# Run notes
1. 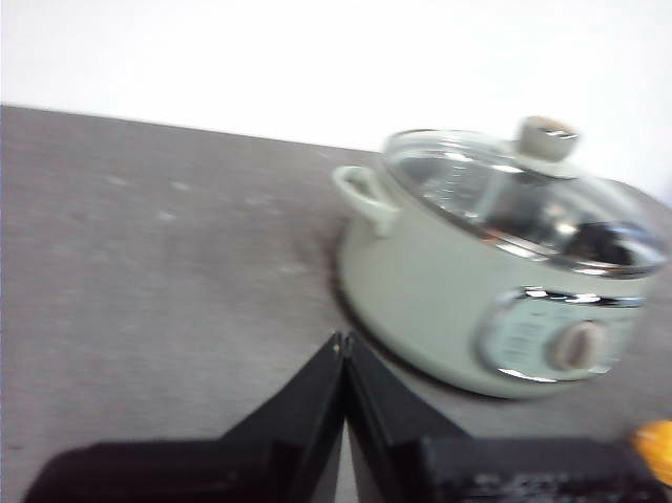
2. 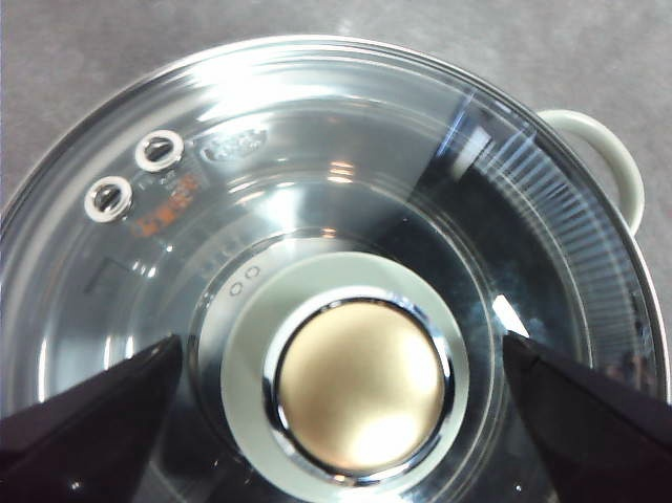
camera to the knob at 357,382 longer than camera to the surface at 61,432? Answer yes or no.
yes
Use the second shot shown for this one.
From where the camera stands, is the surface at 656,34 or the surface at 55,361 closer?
surface at 55,361
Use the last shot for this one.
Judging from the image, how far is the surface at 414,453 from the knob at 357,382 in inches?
0.8
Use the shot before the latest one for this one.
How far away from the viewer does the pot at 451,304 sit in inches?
13.1
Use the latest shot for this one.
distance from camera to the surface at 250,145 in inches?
6.9
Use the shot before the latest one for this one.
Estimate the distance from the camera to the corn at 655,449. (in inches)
13.7
